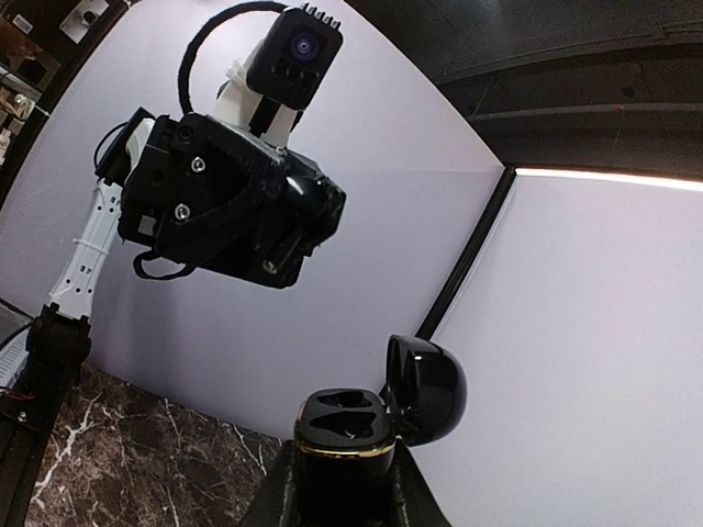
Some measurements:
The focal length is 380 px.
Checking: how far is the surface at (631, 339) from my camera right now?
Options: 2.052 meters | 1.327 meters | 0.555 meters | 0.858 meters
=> 0.555 meters
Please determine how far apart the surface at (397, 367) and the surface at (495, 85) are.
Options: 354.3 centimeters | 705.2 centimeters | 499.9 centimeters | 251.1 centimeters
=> 354.3 centimeters
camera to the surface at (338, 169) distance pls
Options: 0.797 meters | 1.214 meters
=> 0.797 meters
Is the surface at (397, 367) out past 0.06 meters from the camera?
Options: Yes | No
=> Yes
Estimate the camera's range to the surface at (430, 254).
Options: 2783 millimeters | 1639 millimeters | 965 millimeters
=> 965 millimeters
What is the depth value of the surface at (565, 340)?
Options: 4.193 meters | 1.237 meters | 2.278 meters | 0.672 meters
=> 0.672 meters
